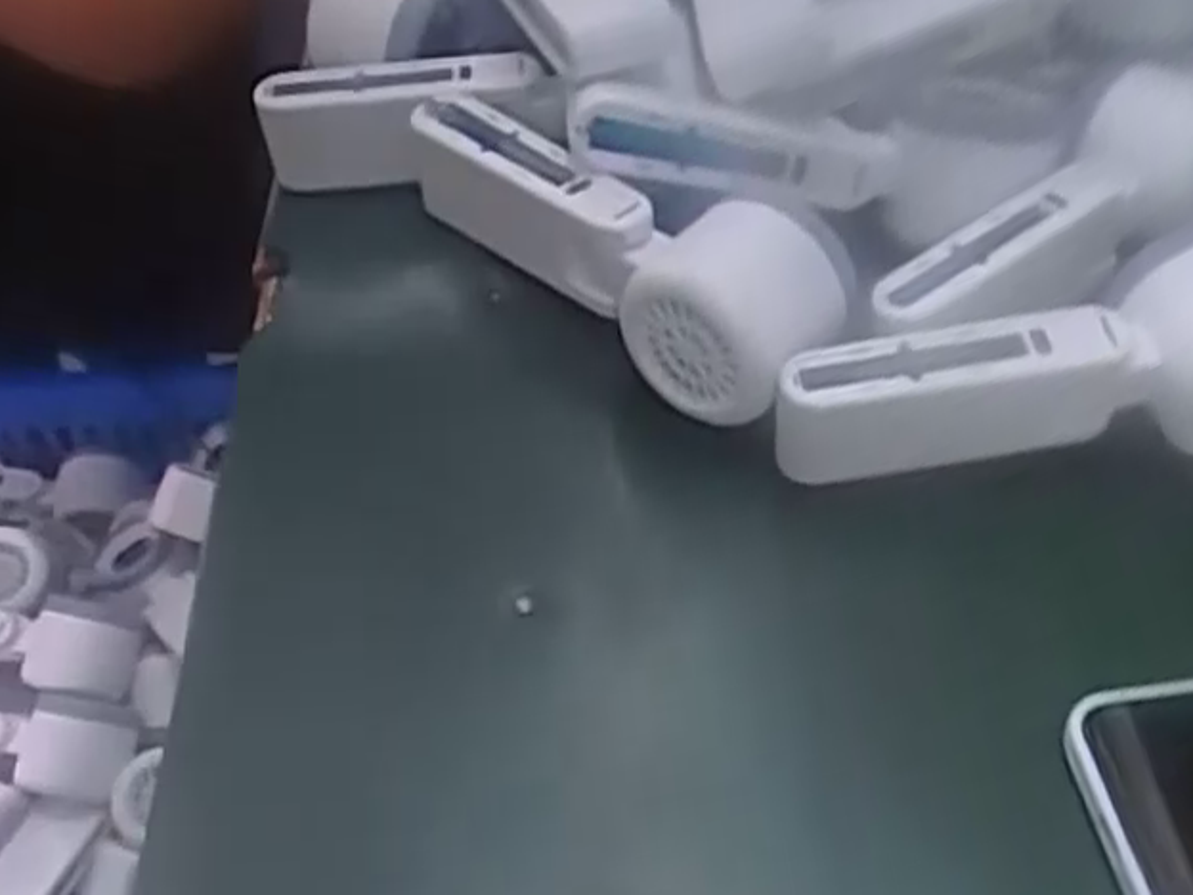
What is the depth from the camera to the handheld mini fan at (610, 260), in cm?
42.5
